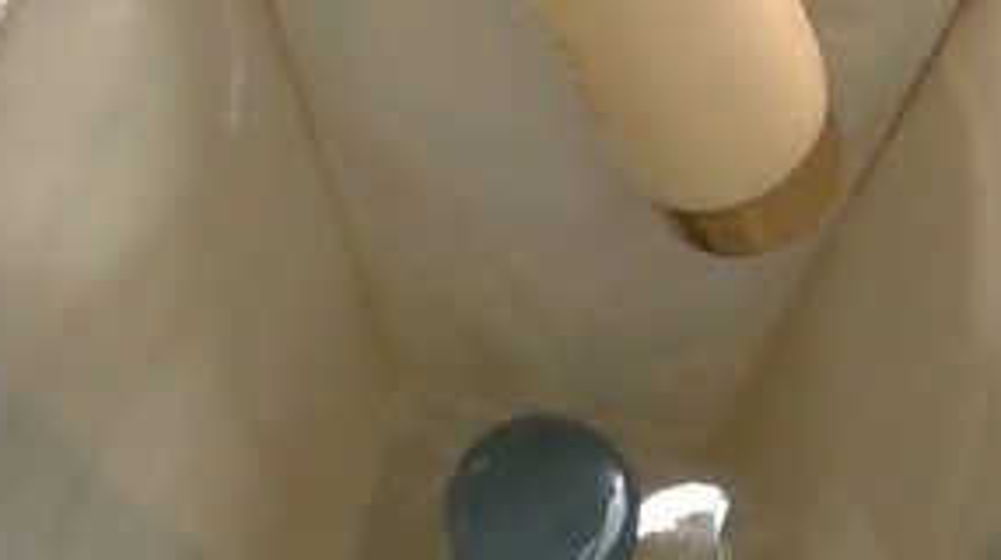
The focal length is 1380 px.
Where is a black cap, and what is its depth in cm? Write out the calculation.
Position in the image: (540, 498)
Endpoints: (446, 516), (635, 516)
Size in pixels = 635 - 446 = 189 px
Physical size ≈ 3.3 cm
Distance from the camera = focal length × physical size / size in pixels = 1380 × 3.3 / 189 = 24.1 cm
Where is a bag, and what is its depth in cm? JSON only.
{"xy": [127, 134], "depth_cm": 21.1}
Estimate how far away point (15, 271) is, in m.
0.196
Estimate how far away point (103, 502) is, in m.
0.236
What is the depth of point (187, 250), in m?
0.238
